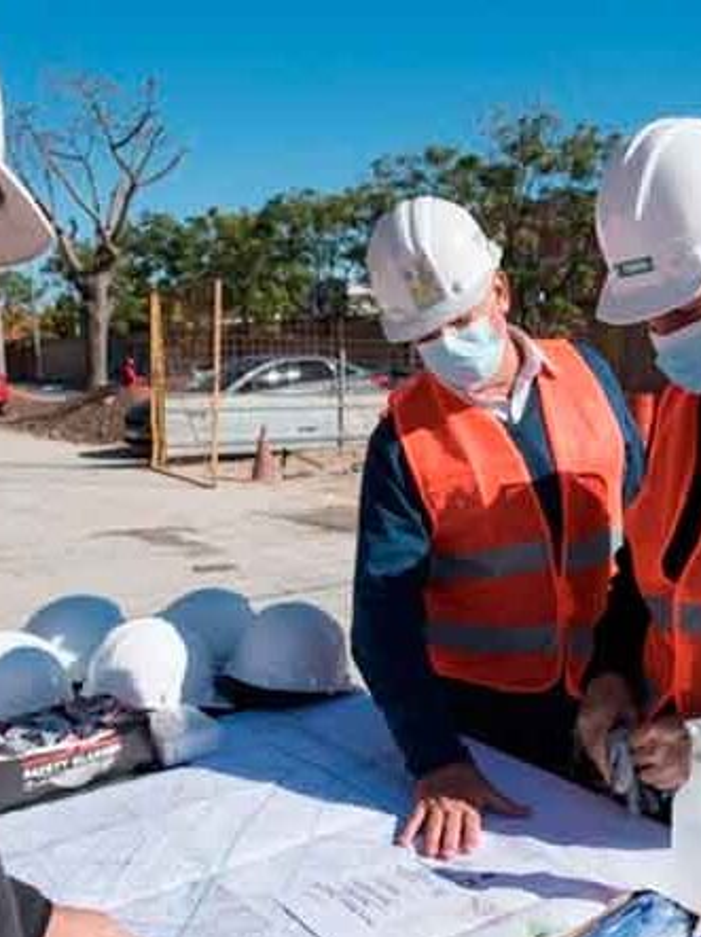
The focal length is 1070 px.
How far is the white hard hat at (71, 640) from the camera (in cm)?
273.0
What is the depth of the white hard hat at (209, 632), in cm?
273.0
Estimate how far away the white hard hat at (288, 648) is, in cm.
251.6
